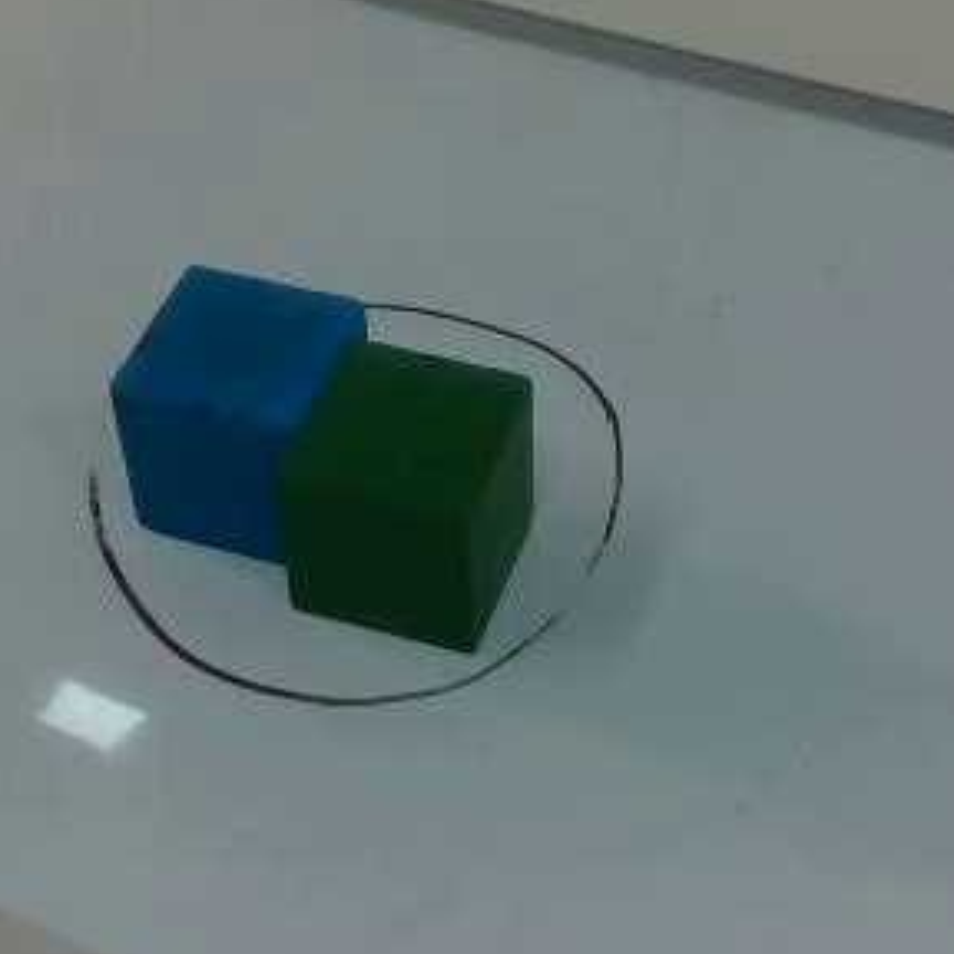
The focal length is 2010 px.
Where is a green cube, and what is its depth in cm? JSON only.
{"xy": [405, 478], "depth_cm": 46.7}
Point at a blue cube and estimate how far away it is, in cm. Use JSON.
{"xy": [213, 392], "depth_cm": 48.7}
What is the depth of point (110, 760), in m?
0.483
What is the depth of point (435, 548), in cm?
47.0
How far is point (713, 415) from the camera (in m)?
0.550
